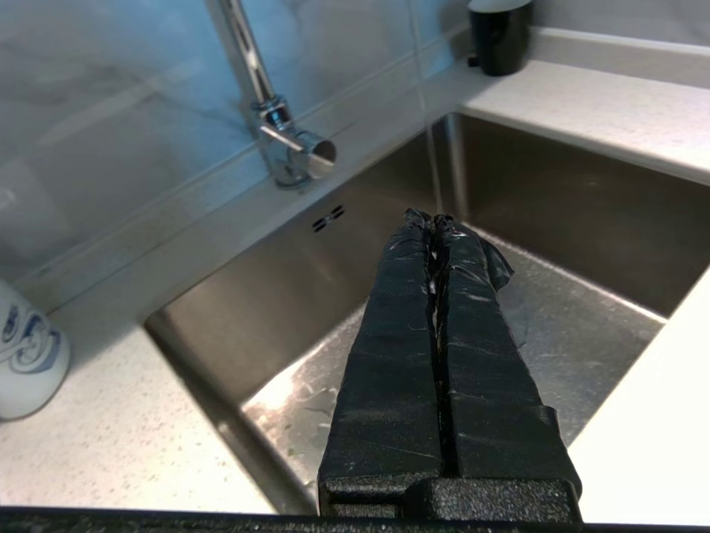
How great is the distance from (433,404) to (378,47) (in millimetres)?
687

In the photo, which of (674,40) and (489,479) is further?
(674,40)

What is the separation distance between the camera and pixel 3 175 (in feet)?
1.593

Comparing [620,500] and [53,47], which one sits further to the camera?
[53,47]

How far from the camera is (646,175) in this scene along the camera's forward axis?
51.0 centimetres

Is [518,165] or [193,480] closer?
[193,480]

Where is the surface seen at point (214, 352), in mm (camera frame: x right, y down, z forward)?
(-169, 105, 589)

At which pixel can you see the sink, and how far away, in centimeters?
(573,215), 61.8 centimeters

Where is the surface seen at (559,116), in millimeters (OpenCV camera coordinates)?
(257, -187, 592)

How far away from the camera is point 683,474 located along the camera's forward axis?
280mm

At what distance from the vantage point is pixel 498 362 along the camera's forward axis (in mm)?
85

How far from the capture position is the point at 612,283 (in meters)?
0.624

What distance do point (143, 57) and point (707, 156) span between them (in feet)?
1.937

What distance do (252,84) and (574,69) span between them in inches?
17.55

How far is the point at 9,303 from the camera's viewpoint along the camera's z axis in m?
0.435

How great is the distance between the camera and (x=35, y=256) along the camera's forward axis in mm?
531

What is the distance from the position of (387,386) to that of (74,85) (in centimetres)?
53.1

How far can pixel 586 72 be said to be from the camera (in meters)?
0.654
